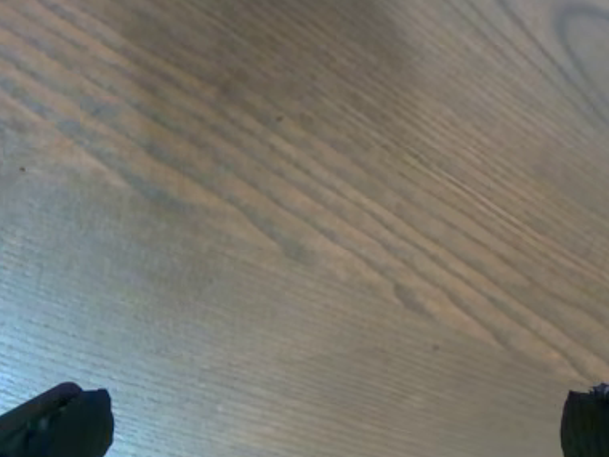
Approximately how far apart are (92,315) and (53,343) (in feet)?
0.07

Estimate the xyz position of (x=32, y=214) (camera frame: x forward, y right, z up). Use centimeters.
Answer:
(25.6, -12.8, 0.7)

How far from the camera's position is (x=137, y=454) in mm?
278

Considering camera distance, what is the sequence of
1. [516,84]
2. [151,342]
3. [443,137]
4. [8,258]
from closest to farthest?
[8,258] → [151,342] → [443,137] → [516,84]

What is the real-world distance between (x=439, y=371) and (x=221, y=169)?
198mm

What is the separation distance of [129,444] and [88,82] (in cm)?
18.5

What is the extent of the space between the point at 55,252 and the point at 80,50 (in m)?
0.10

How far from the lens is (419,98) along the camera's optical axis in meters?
0.33

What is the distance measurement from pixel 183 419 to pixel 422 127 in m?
0.23

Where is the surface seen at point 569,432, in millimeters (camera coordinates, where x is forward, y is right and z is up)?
(102, 54, -42)

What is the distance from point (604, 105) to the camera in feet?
1.31

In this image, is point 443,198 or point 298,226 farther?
point 443,198

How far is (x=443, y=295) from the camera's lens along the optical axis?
0.35 meters

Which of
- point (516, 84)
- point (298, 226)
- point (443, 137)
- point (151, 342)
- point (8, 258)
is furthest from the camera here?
point (516, 84)

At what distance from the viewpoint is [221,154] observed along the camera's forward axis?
288 mm

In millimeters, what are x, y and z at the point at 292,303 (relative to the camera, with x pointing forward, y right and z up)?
(307, -6, -44)

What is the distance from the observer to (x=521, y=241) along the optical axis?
14.62 inches

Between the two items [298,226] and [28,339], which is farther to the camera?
[298,226]

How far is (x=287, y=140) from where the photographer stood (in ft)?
0.99

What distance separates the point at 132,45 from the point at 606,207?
0.37 m

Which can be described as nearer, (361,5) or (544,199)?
(361,5)

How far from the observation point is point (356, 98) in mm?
316

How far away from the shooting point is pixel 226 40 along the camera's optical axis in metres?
0.29
